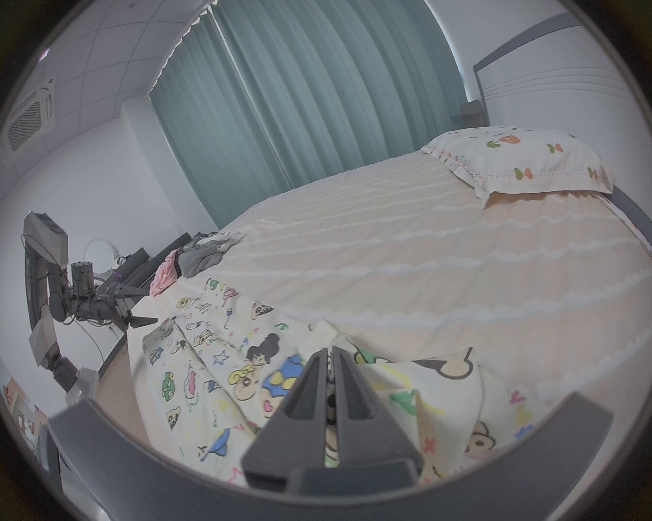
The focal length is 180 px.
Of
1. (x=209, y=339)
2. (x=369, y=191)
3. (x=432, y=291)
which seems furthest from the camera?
(x=369, y=191)

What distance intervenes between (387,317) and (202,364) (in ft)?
0.776

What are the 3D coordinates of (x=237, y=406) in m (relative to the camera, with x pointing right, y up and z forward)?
(-0.079, -0.130, 0.119)

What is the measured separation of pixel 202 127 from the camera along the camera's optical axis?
56.66 inches

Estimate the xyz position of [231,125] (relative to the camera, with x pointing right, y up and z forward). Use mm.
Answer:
(-941, 1361, 1361)

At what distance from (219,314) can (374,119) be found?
1499 millimetres

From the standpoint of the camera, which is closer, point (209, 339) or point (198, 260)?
point (209, 339)

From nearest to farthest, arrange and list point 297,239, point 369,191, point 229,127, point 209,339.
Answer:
point 209,339 < point 297,239 < point 369,191 < point 229,127

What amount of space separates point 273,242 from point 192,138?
2362mm

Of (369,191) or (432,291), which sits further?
(369,191)

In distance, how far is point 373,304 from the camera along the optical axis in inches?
7.51

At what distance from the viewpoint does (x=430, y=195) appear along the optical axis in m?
0.350

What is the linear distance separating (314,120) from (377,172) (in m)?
0.921

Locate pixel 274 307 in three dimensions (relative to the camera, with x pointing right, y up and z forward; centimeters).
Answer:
(-7.7, -6.9, 25.4)

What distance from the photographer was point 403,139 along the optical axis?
1.101 m

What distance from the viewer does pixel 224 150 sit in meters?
1.574

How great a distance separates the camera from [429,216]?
286 millimetres

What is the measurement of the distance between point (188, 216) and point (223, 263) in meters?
2.384

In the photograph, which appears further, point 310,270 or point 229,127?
point 229,127

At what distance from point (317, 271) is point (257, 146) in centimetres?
173.9

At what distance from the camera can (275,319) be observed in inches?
8.62

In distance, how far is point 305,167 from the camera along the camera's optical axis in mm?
1472

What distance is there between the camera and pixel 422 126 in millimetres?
1017
